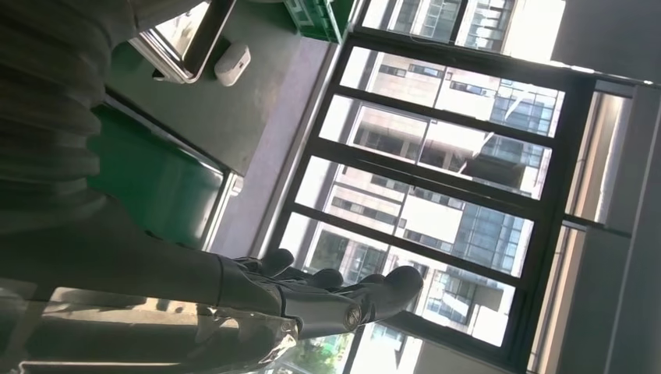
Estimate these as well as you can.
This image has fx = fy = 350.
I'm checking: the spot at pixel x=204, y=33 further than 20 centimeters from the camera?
yes

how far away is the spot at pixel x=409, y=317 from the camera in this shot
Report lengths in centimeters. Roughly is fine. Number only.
234

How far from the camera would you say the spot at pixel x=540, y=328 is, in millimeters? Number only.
2128

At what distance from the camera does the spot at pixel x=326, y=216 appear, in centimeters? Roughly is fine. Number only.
255

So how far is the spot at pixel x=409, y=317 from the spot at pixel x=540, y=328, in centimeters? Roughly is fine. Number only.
79

